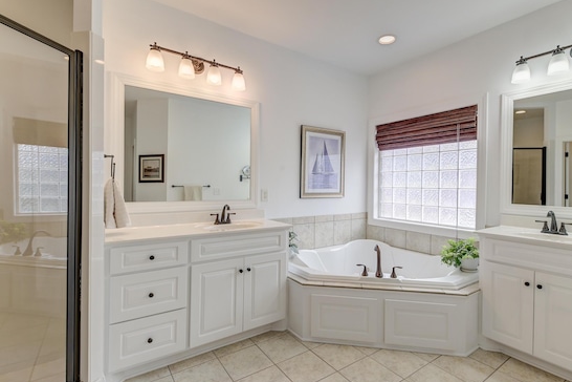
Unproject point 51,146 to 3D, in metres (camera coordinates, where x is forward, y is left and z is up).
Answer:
(1.26, 1.02, 0.20)

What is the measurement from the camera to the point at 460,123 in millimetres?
2584

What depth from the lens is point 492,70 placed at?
2.33m

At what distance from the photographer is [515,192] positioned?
88.2 inches

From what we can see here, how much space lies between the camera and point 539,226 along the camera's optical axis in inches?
83.5

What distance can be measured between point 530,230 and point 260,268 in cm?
221

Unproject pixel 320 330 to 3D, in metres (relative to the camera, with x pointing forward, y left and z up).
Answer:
(2.21, -0.28, -1.11)

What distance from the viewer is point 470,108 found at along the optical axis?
2.49 m

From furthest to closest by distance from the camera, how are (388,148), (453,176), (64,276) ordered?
(388,148), (453,176), (64,276)

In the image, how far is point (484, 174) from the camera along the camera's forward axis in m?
2.43

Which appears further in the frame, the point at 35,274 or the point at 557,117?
the point at 557,117

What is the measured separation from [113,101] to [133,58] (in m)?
0.37

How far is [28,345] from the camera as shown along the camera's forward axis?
1.32 meters

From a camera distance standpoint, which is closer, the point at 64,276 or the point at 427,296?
the point at 64,276

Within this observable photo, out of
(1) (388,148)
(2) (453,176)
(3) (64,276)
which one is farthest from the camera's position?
(1) (388,148)

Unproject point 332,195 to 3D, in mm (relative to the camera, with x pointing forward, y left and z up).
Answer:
(3210, -564, -52)

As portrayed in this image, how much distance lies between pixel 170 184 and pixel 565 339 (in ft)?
9.81

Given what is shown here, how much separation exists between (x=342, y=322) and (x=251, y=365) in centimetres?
73

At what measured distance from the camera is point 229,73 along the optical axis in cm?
255

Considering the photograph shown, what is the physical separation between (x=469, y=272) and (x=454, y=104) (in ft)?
5.25

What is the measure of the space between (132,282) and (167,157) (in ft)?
3.29

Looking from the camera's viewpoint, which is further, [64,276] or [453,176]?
[453,176]

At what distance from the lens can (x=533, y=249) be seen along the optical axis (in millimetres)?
1798
